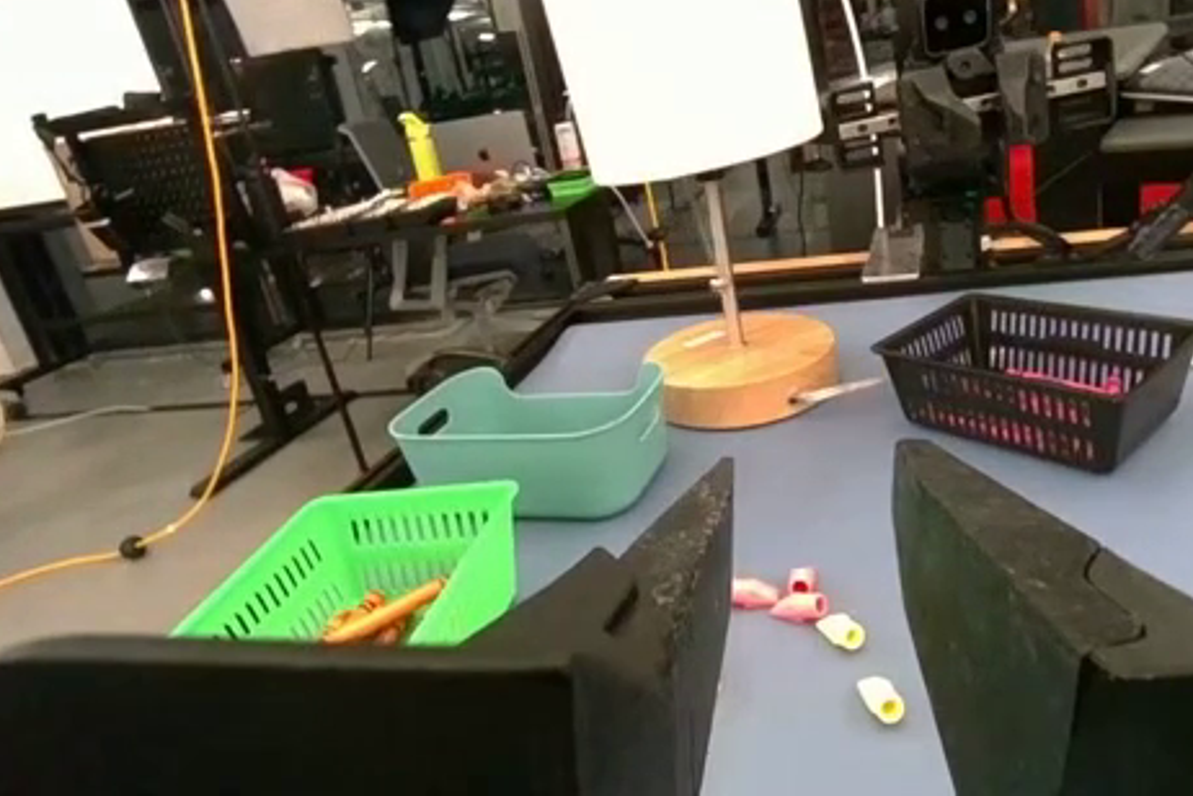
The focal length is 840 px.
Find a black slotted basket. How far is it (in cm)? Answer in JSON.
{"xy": [1029, 347], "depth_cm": 52.8}
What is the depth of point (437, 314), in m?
3.298
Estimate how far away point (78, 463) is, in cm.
288.9
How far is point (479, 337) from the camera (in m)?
3.303
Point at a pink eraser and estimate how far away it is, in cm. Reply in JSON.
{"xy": [804, 606], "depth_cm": 36.0}
